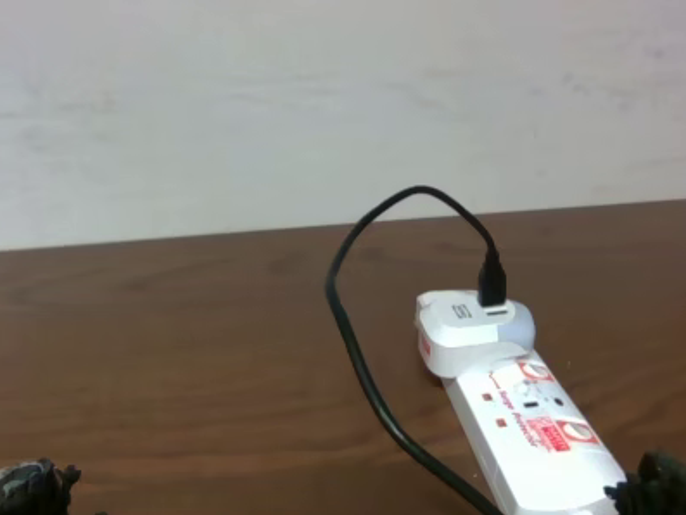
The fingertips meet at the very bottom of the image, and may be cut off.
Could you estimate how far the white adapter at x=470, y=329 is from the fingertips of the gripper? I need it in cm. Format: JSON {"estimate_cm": 25.8}
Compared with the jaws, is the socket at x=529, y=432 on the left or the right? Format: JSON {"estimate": "right"}
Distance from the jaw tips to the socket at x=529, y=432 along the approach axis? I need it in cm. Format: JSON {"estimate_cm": 17.0}
